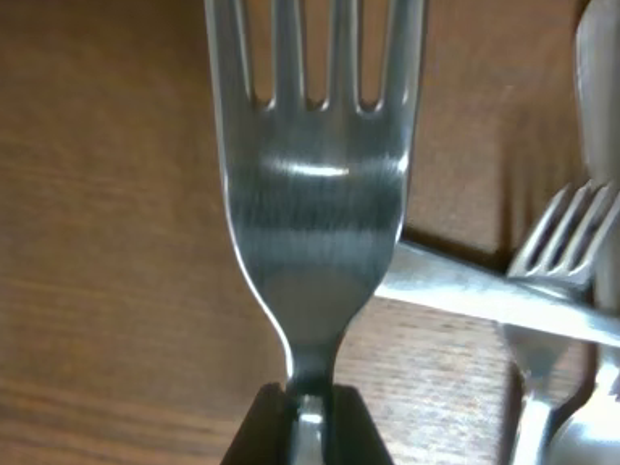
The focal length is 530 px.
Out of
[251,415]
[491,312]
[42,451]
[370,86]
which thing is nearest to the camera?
[251,415]

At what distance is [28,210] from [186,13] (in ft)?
0.256

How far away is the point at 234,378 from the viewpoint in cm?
18.0

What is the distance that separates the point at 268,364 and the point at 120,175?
0.078 meters

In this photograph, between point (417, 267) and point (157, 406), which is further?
point (157, 406)

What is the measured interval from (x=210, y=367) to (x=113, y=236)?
0.179 feet

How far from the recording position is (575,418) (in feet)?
0.599

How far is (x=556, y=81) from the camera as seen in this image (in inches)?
5.72

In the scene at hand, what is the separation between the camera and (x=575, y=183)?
0.509 feet

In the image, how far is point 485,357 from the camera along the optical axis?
17.5 cm

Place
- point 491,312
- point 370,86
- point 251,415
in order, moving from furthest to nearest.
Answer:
point 491,312 → point 370,86 → point 251,415

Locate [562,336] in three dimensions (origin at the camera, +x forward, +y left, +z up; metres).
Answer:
(0.172, -0.083, -0.034)

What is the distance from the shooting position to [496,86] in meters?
0.146

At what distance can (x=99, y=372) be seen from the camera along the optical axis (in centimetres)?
18.0

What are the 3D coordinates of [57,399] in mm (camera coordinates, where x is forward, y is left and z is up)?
(184, 89, -59)

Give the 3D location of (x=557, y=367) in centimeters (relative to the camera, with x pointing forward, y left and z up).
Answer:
(17.6, -8.3, -4.5)

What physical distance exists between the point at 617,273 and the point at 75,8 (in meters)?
0.179

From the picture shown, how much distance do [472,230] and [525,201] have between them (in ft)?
0.058

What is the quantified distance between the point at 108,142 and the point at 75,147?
0.010 metres

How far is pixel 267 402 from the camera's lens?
0.277ft

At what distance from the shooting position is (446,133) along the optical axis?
151 mm

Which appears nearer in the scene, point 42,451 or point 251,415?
point 251,415
